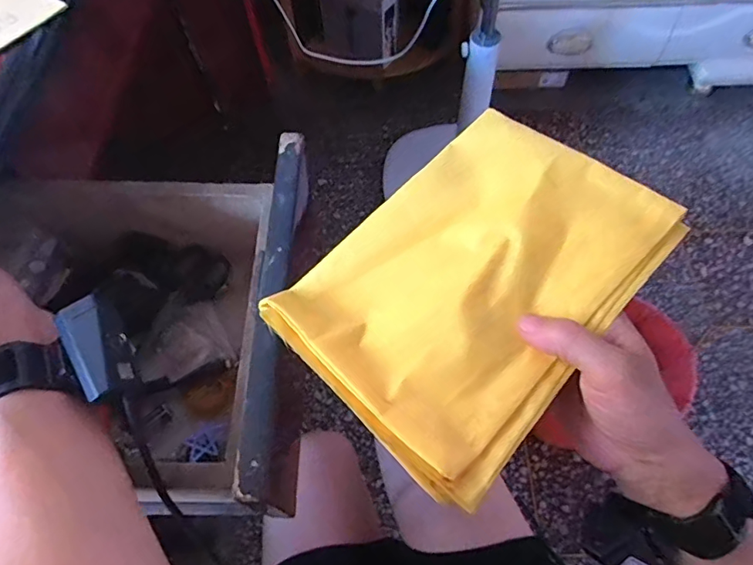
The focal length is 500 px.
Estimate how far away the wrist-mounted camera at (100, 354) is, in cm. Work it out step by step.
Edges: (78, 299), (118, 391)
Real span ≈ 6.5 cm
Span in the image = sqrt((118 - 78)^2 + (391 - 299)^2) = 100 px
Depth = focal length * real span / span in the image = 500 * 6.5 / 100 = 32.5 cm
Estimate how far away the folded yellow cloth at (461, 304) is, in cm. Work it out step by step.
Edges: (653, 190), (422, 489)
Real span ≈ 23.8 cm
Span in the image = sqrt((653 - 422)^2 + (489 - 190)^2) = 378 px
Depth = focal length * real span / span in the image = 500 * 23.8 / 378 = 31.5 cm
